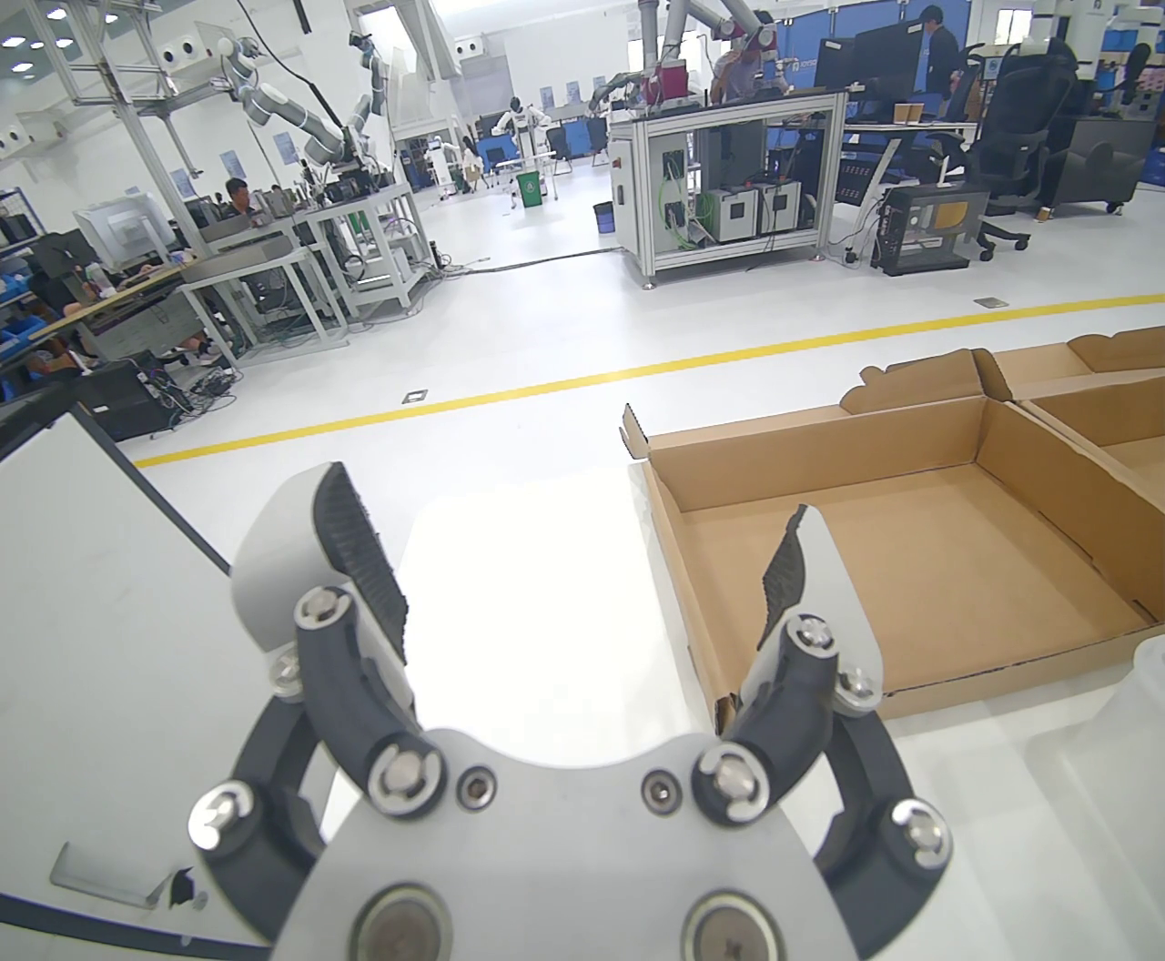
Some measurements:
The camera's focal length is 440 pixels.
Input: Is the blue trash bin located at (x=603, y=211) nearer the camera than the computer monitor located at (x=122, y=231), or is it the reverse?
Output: Of the blue trash bin located at (x=603, y=211) and the computer monitor located at (x=122, y=231), nearest the camera position is the computer monitor.
